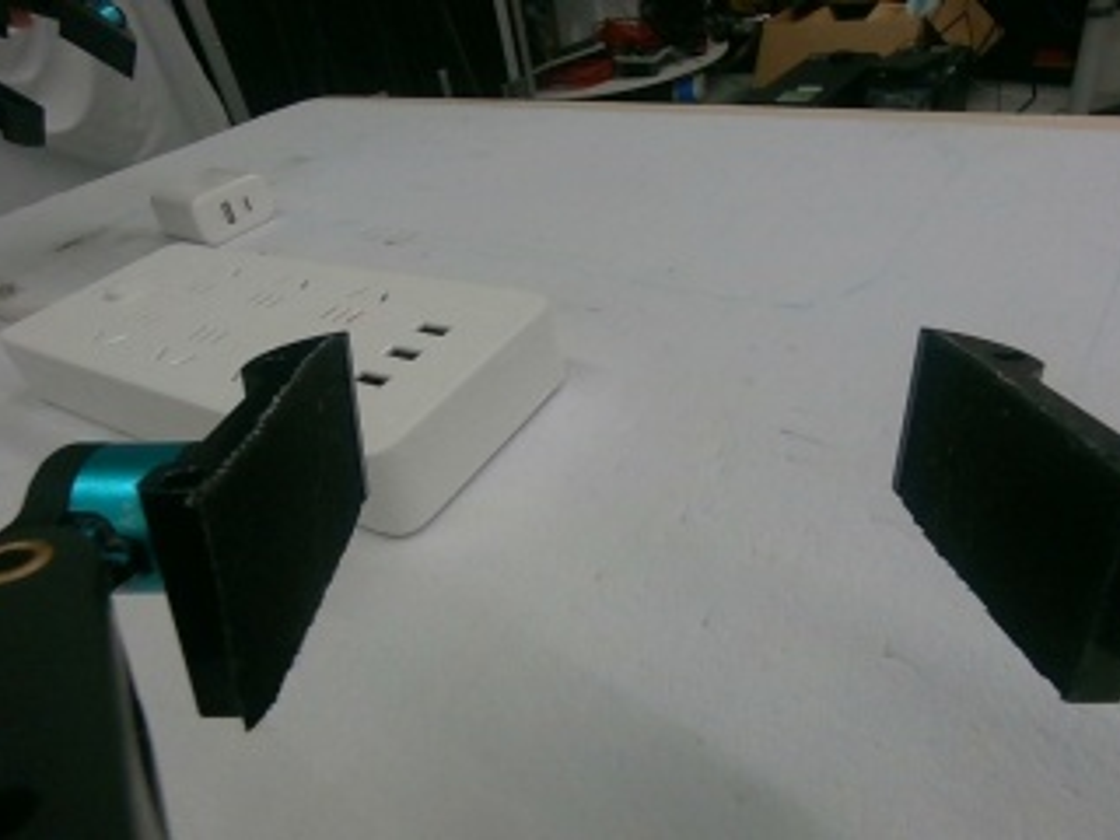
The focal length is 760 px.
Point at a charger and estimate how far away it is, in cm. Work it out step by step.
Location: (218, 201)
Opposite edges: (166, 227), (268, 182)
Span in pixels = √((268 − 166)² + (227 − 182)²) = 111 px
Real span ≈ 6.2 cm
Distance = focal length × real span / span in pixels = 760 × 6.2 / 111 = 42.5 cm
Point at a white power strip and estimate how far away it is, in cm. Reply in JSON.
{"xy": [134, 351], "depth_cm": 26.0}
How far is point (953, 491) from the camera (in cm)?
9.9
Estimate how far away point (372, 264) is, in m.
0.363
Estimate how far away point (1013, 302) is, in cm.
24.4
